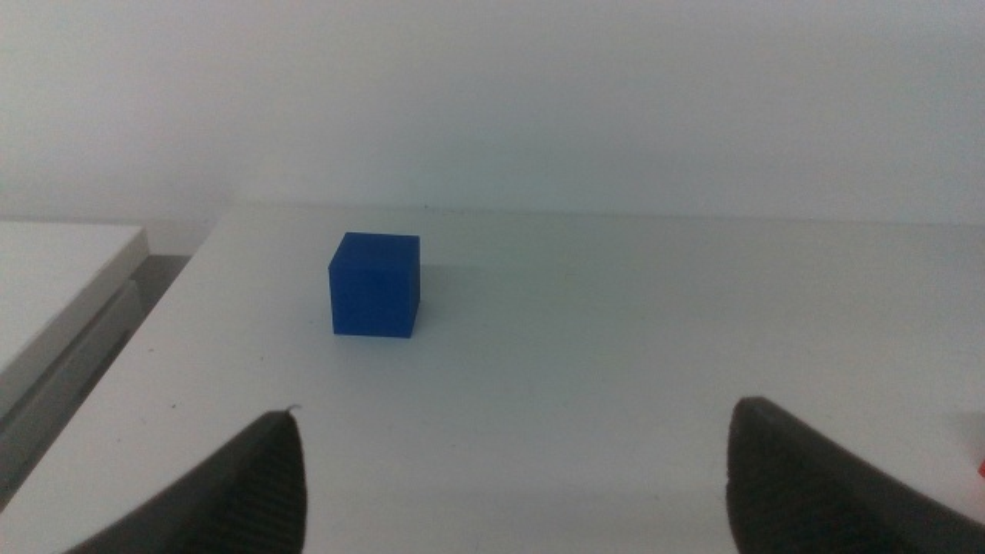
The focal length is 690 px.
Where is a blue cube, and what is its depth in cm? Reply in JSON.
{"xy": [374, 268], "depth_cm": 43.2}
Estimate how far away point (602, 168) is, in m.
0.626
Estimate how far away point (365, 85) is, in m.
0.584
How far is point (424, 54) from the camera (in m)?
0.572
